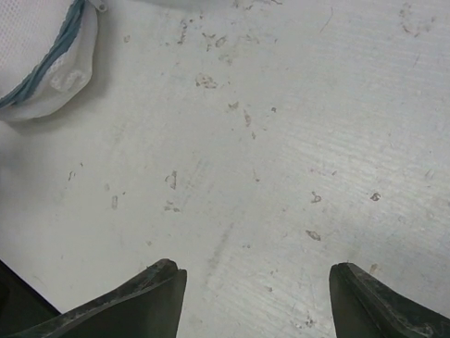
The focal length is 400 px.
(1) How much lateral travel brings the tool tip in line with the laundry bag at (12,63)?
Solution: 216 mm left
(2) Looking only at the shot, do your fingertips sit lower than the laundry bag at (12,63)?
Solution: yes
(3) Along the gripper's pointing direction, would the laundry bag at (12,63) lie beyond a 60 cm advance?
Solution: no
